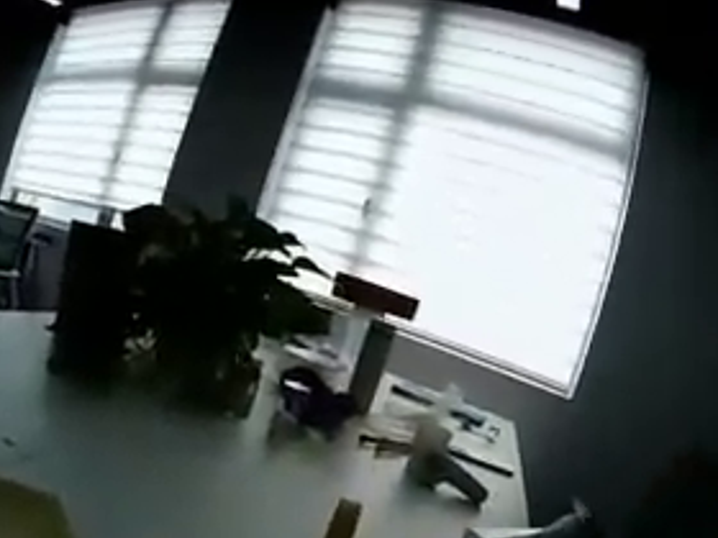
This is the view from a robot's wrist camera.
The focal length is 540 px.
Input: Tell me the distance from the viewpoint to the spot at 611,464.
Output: 2.108 meters from the camera.
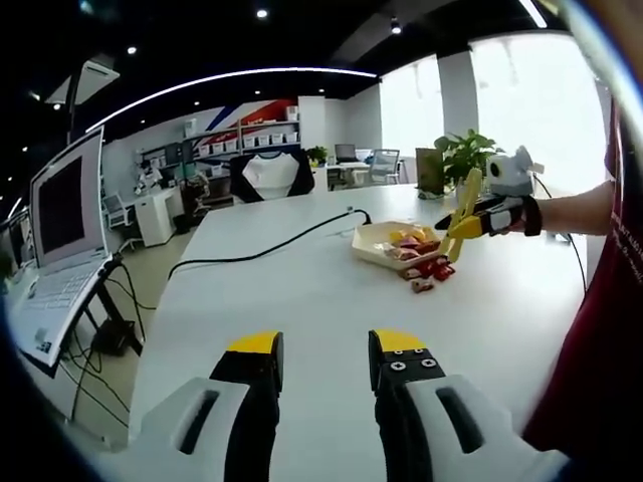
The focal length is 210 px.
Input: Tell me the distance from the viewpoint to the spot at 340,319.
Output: 0.283 meters from the camera.
